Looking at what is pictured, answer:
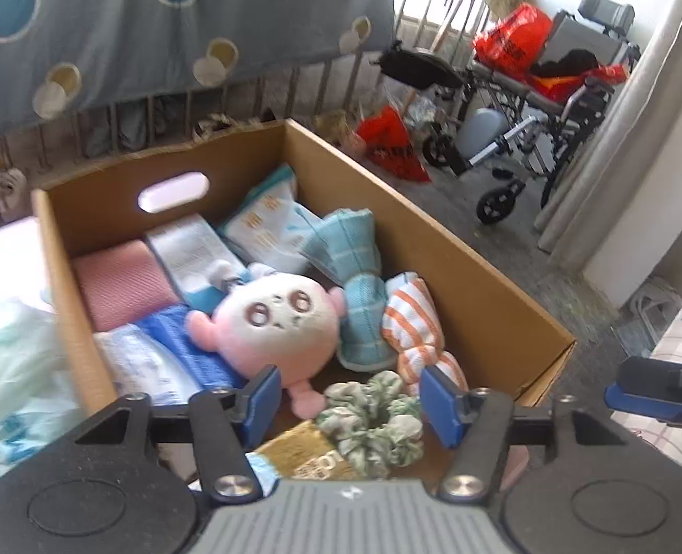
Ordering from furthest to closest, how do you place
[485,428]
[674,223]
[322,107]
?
[322,107]
[674,223]
[485,428]

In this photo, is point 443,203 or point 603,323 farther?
point 443,203

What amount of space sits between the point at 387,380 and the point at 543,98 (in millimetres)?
1253

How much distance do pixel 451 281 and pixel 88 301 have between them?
0.314m

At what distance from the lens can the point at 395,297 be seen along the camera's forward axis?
1.046 feet

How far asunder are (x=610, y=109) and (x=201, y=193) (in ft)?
4.628

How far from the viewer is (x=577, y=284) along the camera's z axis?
48.89 inches

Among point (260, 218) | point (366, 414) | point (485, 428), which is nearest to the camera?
point (485, 428)

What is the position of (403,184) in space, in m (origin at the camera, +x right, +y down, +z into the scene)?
(0.248, -0.368, 1.494)

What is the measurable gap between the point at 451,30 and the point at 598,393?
65.82 inches

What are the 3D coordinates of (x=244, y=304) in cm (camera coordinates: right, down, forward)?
(-6.9, 2.0, 27.2)

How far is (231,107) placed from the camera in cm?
137.7

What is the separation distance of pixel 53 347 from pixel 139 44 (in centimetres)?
118.8

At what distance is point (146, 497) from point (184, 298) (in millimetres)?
289

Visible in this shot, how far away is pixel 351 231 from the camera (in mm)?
325

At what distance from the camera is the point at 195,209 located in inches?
15.82

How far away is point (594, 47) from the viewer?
115.7 cm

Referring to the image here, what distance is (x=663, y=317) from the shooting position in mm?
1108

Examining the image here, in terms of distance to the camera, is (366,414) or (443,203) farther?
(443,203)

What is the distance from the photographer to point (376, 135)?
4.908 ft

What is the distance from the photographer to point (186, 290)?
328 mm

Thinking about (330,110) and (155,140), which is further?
(330,110)

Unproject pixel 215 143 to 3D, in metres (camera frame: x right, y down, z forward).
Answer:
(-0.129, -0.137, 0.368)
